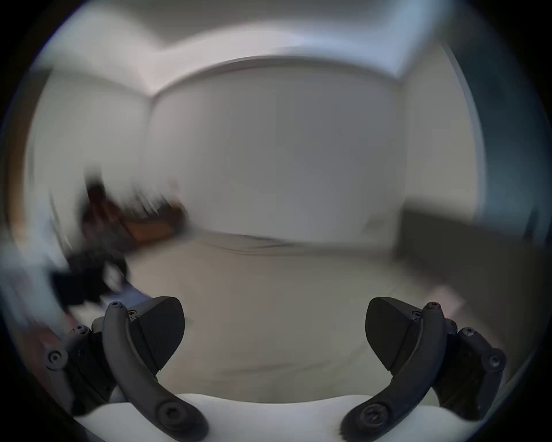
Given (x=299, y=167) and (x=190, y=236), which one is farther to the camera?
(x=190, y=236)

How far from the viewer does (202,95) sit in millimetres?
1430

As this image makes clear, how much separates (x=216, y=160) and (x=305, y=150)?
2.993 feet

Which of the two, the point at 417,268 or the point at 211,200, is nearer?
the point at 417,268

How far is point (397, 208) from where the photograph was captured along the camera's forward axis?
1.193 meters

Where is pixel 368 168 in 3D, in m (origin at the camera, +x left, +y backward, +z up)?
(-0.788, -1.201, 0.446)

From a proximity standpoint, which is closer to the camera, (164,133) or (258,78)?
(258,78)

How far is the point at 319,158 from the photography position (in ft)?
4.276

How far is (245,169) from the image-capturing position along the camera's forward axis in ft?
4.942

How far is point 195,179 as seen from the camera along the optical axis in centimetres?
170.0

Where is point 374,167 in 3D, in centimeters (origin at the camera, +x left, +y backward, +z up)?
(-84.2, -118.3, 46.2)

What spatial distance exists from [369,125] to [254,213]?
1363 millimetres

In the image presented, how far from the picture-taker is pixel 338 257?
103.0cm

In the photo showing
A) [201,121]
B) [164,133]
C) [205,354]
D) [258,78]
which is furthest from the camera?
[164,133]

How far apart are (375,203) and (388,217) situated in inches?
7.13

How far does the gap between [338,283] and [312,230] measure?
0.757 meters

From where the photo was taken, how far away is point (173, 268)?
1.034 m

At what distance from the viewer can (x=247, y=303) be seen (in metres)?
0.681

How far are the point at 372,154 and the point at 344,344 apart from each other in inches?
53.91

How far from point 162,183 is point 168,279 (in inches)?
63.16

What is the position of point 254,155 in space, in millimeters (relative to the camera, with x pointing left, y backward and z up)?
(201, -1449, 621)

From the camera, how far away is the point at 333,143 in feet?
4.063

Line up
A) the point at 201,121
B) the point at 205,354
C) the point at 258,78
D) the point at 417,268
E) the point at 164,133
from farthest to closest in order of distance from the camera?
the point at 164,133 → the point at 201,121 → the point at 258,78 → the point at 417,268 → the point at 205,354
